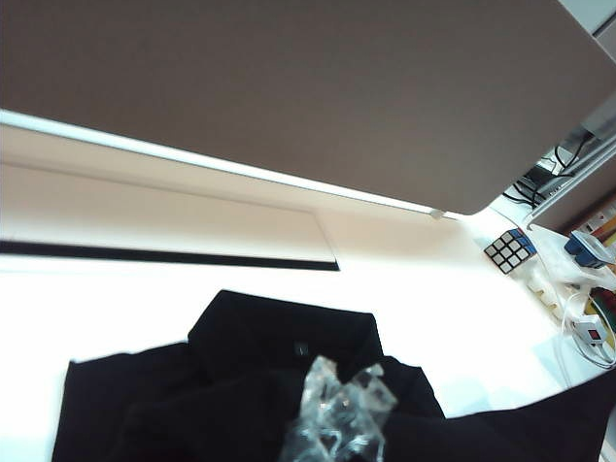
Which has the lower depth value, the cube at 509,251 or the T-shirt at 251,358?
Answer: T-shirt
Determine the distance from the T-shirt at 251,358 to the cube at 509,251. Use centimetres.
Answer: 61.3
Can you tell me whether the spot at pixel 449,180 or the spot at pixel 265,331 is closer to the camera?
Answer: spot at pixel 265,331
